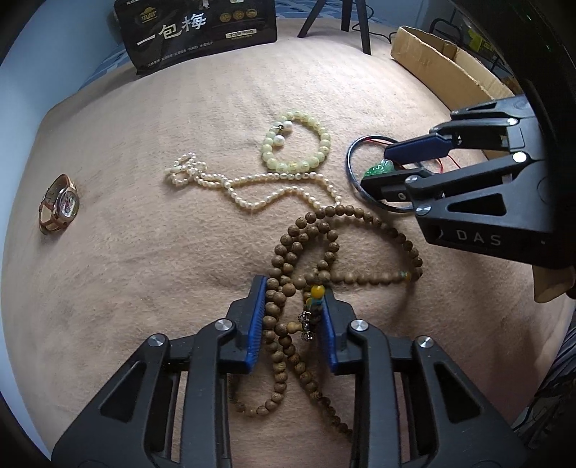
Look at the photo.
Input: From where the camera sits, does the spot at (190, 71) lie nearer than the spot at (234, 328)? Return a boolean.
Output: False
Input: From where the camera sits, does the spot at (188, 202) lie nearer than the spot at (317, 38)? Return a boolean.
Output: True
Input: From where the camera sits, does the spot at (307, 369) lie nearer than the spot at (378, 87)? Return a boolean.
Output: True
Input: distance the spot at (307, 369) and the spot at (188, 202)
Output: Approximately 12.7 cm.
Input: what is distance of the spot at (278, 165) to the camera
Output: Approximately 14.6 cm.
